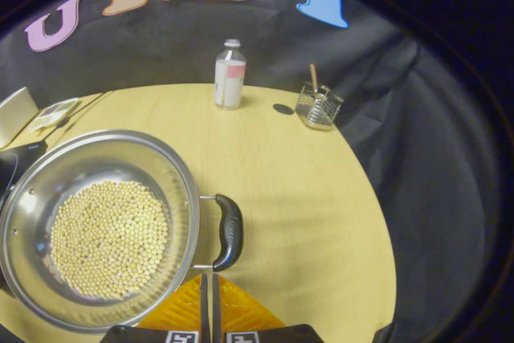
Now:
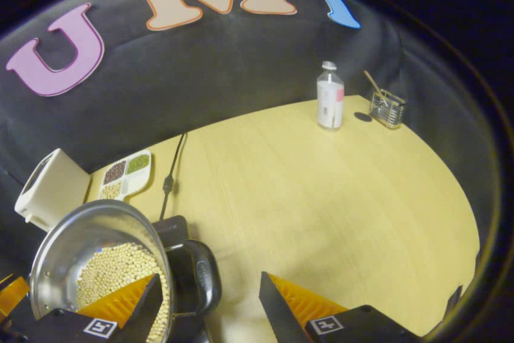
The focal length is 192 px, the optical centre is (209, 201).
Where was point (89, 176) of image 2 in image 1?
[38, 110]
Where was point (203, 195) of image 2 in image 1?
[77, 136]
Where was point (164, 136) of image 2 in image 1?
[97, 91]
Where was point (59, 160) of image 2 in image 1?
[20, 95]
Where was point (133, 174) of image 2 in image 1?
[56, 113]
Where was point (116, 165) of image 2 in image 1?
[55, 105]
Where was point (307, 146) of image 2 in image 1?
[179, 116]
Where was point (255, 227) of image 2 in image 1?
hidden
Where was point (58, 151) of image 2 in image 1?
[23, 89]
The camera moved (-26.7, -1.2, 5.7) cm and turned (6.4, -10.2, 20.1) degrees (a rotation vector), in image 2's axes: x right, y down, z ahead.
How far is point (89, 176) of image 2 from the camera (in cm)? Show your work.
Match in image 1: (38, 110)
Lens distortion: too large to triangulate
Estimated depth ≈ 50.5 cm
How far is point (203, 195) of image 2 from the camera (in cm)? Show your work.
Match in image 1: (77, 136)
Lens distortion: too large to triangulate
Estimated depth ≈ 36.0 cm
